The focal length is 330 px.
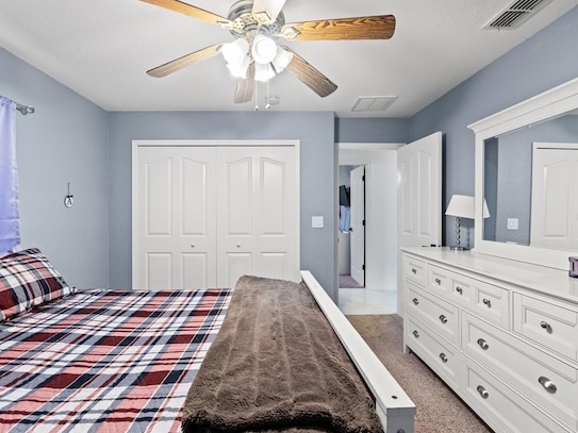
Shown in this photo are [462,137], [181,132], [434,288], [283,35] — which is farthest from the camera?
[181,132]

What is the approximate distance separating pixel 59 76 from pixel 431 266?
11.3ft

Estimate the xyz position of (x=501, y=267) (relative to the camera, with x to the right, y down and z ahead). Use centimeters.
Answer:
(132, 32, 211)

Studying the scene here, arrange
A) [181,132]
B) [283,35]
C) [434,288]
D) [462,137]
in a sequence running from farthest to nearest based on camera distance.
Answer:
[181,132] > [462,137] > [434,288] > [283,35]

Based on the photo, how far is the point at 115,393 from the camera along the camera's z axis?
3.27 feet

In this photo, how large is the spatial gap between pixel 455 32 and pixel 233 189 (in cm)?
252

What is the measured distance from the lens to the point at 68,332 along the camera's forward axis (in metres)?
1.49

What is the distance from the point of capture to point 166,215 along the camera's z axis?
12.3 ft

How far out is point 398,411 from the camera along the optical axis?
87cm

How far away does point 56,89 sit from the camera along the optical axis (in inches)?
111

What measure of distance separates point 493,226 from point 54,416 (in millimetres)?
2829

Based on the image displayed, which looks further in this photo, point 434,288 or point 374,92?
point 374,92

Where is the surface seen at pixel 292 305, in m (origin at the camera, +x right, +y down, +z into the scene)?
(0.01, 0.48, 1.78)

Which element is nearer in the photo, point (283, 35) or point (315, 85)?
point (283, 35)

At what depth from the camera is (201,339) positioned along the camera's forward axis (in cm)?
145

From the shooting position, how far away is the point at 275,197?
3815 millimetres

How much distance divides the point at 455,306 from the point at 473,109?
172 cm

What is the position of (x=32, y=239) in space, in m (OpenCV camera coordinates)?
(-2.04, 0.19, 2.52)

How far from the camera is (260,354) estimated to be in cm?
118

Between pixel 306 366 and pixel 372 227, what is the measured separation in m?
4.76

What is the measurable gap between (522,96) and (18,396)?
311cm

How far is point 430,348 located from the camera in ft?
8.46

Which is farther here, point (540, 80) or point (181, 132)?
point (181, 132)
